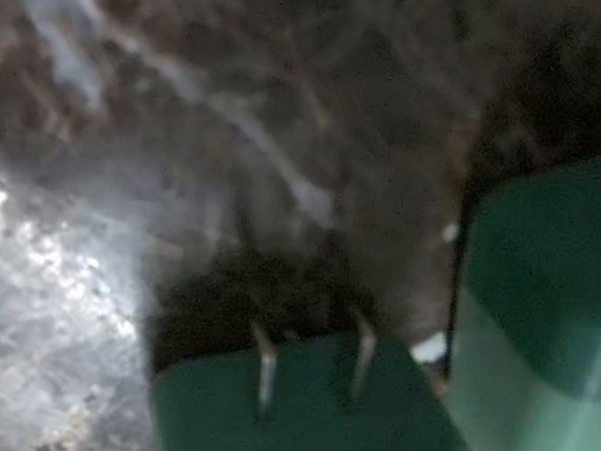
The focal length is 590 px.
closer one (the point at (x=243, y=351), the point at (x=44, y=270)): the point at (x=44, y=270)
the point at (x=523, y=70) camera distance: 9cm
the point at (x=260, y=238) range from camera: 9cm
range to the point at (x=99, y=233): 8cm
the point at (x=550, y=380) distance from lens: 8cm
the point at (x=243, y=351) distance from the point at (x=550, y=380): 4cm
